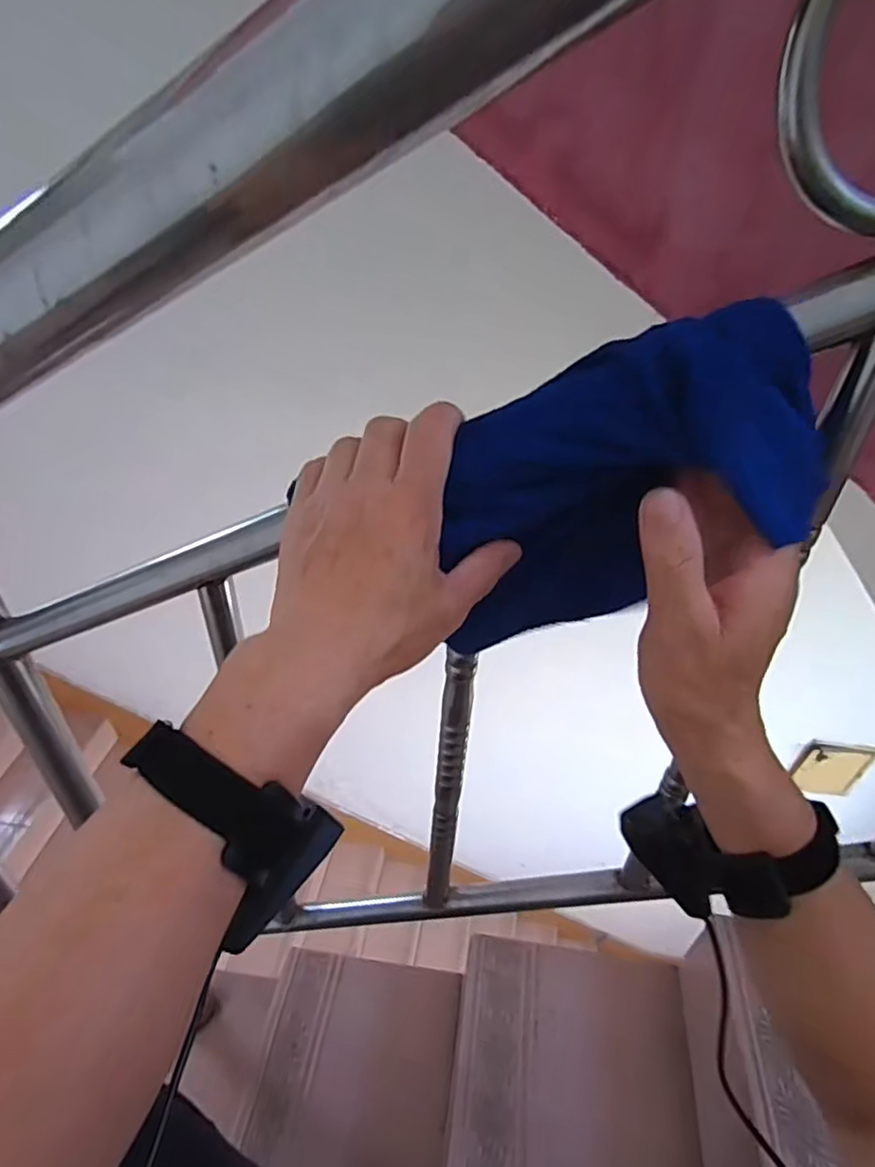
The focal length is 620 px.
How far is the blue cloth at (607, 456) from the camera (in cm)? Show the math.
Edges: (440, 543), (813, 402)
Physical size: about 20.3 cm
Size in pixels = sqrt((813 - 440)^2 + (543 - 402)^2) = 399 px
Depth = focal length * physical size / size in pixels = 620 * 20.3 / 399 = 31.5 cm
